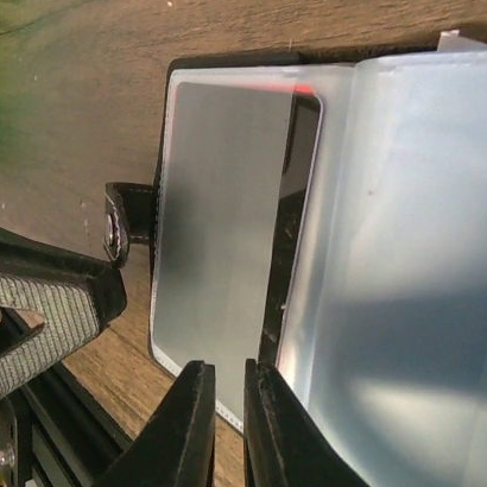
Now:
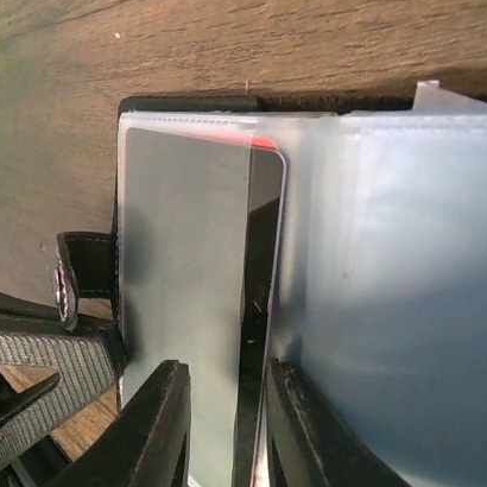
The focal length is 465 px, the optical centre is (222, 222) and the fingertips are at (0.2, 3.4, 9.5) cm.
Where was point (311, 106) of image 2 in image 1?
[347, 58]
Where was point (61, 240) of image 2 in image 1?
[112, 190]
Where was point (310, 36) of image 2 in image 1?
out of view
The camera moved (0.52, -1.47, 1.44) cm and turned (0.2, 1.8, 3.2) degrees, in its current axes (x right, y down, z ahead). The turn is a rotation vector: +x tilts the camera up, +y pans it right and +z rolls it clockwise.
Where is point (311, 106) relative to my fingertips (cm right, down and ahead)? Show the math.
In image 1: (347, 58)
Lens distortion: small
With the camera's turn undone = (347, 58) rotated by (-0.2, -1.8, -3.2) degrees = (322, 55)
Shift in y = 55 - 106 = -51 px
Pixels from centre = 55 - 222 = -167 px
Depth = (focal length * move down - pixels from centre * move ahead) / shift = (465 * (-1.47) - (-167) * 1.44) / (-51) = (-683.55 - (-240.48)) / (-51) = -443.07 / (-51) = 8.7 cm
Right of the camera = (x - centre x) * depth / focal length = (311 - 222) * 8.7 / 465 = 1.7 cm
Down from the camera = (y - centre y) * depth / focal length = (106 - 222) * 8.7 / 465 = -2.2 cm
Offset = (right, down, depth) - fingertips = (1.7, -2.2, 8.7) - (0.2, 3.4, 9.5) = (1.5, -5.6, -0.8) cm
Would the fingertips close on that exact spot? no
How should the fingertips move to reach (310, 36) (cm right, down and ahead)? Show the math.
In image 1: out of view, so can't triangulate
Depth ≈ 8.7 cm
Right of the camera = (x - centre x) * depth / focal length = (310 - 222) * 8.7 / 465 = 1.6 cm
Down from the camera = (y - centre y) * depth / focal length = (36 - 222) * 8.7 / 465 = -3.5 cm
Offset = (right, down, depth) - fingertips = (1.6, -3.5, 8.7) - (0.2, 3.4, 9.5) = (1.4, -6.9, -0.8) cm
Would the fingertips close on that exact spot? no
